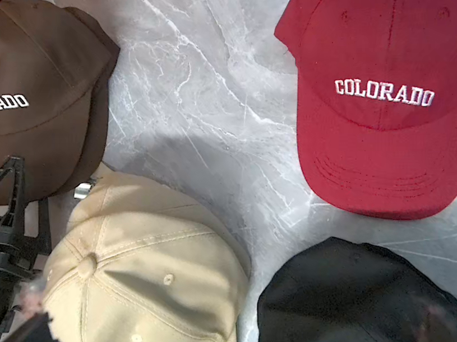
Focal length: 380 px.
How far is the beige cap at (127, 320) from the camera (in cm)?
33.1
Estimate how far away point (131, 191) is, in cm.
34.8
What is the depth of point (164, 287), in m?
0.310
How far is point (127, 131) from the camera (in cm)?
47.4
